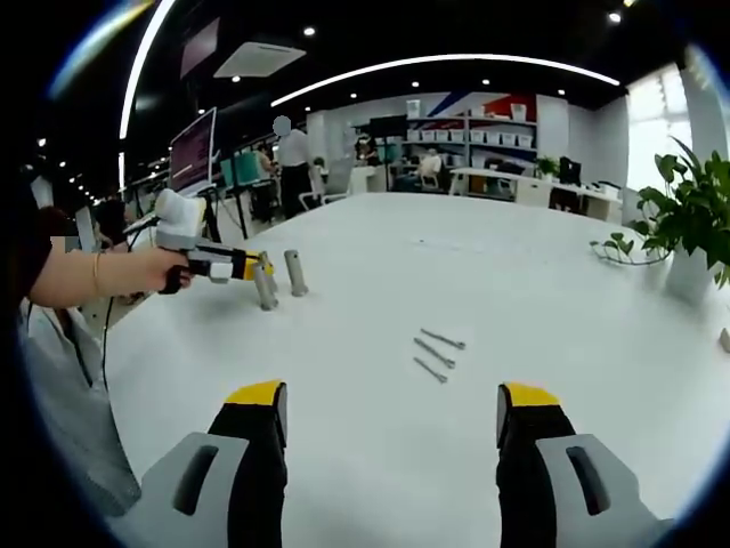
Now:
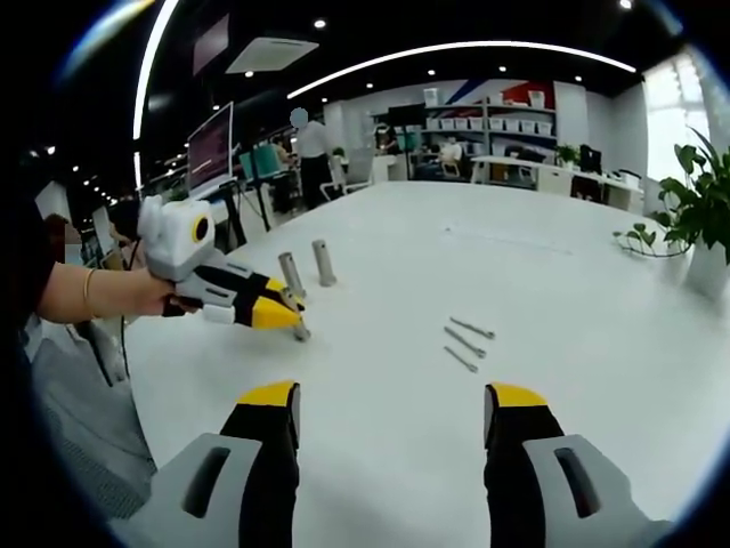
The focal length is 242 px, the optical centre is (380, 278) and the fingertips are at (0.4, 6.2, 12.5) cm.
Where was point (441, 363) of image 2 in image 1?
[412, 373]
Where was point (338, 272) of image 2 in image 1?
[309, 282]
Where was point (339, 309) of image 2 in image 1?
[311, 319]
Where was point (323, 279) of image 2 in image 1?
[295, 289]
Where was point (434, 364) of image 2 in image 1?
[403, 375]
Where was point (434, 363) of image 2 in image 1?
[403, 374]
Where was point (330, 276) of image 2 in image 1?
[301, 286]
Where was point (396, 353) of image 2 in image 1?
[366, 363]
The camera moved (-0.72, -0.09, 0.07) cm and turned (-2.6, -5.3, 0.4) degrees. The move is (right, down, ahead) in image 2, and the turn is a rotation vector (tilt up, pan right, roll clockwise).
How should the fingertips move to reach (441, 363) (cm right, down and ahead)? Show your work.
Same point in image 1: (412, 373)
Lens distortion: small
With the camera's turn undone = (412, 373) rotated by (2.6, 5.3, -0.4) degrees = (435, 362)
Parallax in x = 435 - 441 = -6 px, too small to triangulate
Depth by eye ≈ 20.4 cm
Right of the camera ≈ 5.5 cm
Down from the camera ≈ 7.6 cm
Offset = (right, down, depth) - fingertips = (5.5, 7.6, 20.4) - (0.4, 6.2, 12.5) = (5.1, 1.4, 7.9) cm
Between the fingers? no
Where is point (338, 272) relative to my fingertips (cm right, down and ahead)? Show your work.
Same point in image 1: (309, 282)
Lens distortion: small
With the camera's turn undone = (309, 282) rotated by (2.6, 5.3, -0.4) degrees = (333, 271)
Parallax in x = 333 - 338 = -5 px, too small to triangulate
Depth by eye ≈ 37.4 cm
Right of the camera = (x - centre x) * depth / focal length = (338 - 380) * 37.4 / 242 = -6.5 cm
Down from the camera = (y - centre y) * depth / focal length = (272 - 278) * 37.4 / 242 = -0.9 cm
Offset = (right, down, depth) - fingertips = (-6.5, -0.9, 37.4) - (0.4, 6.2, 12.5) = (-6.9, -7.1, 24.9) cm
Between the fingers? no
